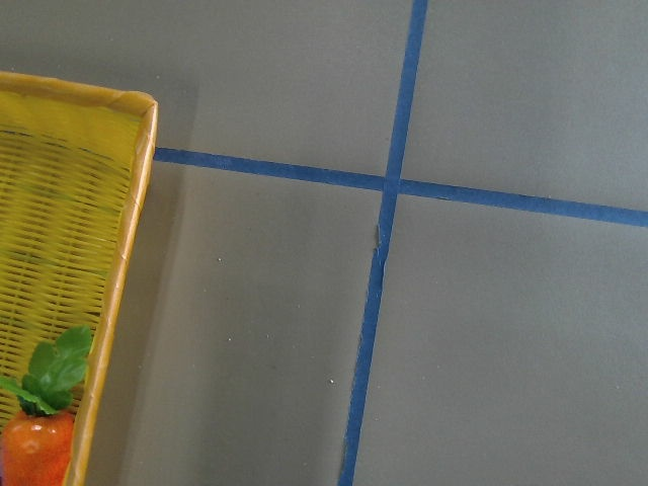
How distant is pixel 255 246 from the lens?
1.090ft

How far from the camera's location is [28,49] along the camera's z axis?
35.5cm

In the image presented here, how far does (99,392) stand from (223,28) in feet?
0.85

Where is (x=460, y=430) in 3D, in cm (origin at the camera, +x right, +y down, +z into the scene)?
(9.1, 12.8, 31.5)

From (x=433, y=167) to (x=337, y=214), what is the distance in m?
0.07

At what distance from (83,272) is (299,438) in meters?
0.19

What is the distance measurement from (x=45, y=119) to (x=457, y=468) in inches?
14.35

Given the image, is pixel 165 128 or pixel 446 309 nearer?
pixel 446 309

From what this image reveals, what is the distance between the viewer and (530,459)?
310mm

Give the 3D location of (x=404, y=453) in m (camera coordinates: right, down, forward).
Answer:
(0.054, 0.144, 0.319)

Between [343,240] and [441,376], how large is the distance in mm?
114

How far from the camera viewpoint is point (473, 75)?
32.1 cm

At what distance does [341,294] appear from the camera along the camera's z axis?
0.33 metres

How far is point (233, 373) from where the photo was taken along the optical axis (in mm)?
332

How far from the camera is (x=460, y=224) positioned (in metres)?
0.32

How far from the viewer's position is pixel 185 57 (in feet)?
1.12

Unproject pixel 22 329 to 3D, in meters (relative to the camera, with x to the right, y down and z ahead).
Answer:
(-0.221, 0.064, 0.341)

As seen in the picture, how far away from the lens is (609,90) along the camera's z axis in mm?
311

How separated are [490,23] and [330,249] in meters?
0.19

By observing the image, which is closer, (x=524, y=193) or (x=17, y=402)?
(x=524, y=193)

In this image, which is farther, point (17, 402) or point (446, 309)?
point (17, 402)
